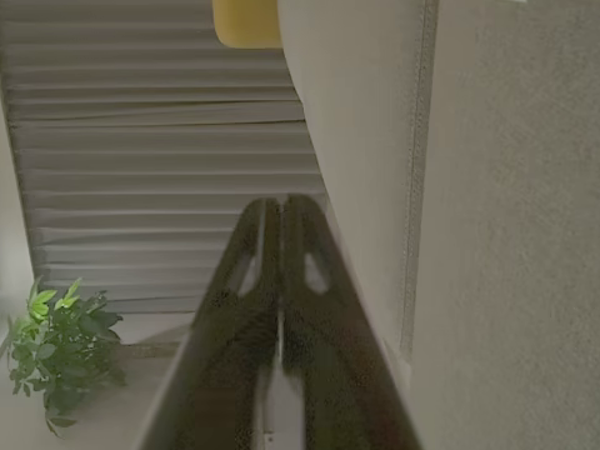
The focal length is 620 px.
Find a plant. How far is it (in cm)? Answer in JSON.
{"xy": [66, 340], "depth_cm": 345.7}
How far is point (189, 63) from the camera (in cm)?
378.2
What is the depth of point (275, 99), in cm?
388.4
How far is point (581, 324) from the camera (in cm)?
21.5
